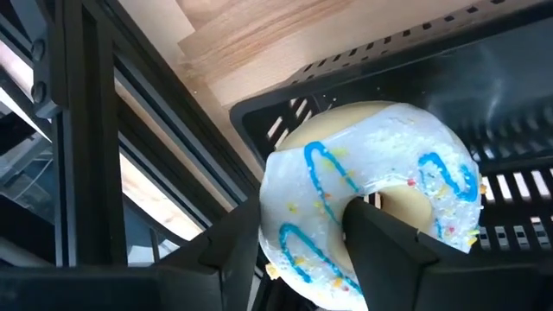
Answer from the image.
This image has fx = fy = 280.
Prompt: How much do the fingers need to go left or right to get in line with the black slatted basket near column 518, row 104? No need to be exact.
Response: Right 4 in.

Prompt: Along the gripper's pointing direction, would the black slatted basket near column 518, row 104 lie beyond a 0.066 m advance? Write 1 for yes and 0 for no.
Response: 0

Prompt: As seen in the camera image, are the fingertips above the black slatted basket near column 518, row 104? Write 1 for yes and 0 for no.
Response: 0.

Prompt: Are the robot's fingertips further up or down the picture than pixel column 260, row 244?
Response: Up.

